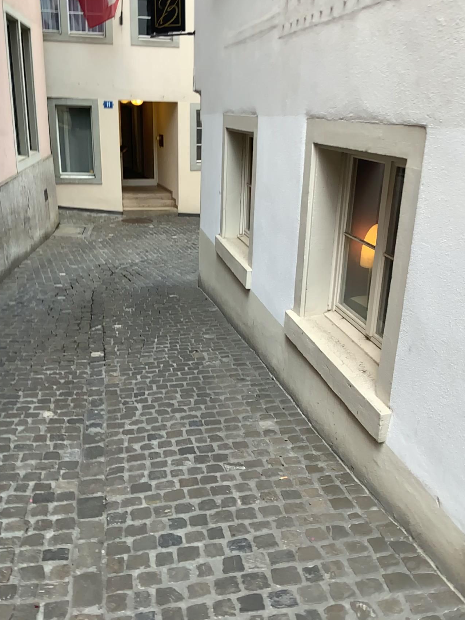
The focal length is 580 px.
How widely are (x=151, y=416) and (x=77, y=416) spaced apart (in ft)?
1.44

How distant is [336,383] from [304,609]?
1245mm

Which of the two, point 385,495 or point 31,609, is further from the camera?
point 385,495

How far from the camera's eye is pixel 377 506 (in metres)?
2.54

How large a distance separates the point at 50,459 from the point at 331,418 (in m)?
1.47

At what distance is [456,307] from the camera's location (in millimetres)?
1985

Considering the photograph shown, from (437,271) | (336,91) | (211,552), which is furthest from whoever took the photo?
(336,91)

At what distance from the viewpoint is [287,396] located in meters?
3.71

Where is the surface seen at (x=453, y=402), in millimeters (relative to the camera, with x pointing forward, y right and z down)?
(2015, 768, 320)

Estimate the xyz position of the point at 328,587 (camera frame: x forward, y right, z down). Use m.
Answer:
(2.05, 0.34, 0.98)

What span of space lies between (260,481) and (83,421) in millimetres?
1204

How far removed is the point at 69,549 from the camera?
2.27m

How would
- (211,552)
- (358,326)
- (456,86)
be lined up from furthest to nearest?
1. (358,326)
2. (211,552)
3. (456,86)

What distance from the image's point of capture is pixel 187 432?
325 centimetres

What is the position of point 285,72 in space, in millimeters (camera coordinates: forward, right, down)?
(3626, 329, -1490)

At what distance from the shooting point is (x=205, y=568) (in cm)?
216

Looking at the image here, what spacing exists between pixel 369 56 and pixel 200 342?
2765mm

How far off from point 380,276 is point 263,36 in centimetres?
199

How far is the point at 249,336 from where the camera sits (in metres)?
4.69

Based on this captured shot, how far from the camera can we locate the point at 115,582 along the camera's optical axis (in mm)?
2102

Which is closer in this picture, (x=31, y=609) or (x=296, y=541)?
(x=31, y=609)

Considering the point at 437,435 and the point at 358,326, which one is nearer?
the point at 437,435

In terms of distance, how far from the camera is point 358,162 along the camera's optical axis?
339 centimetres
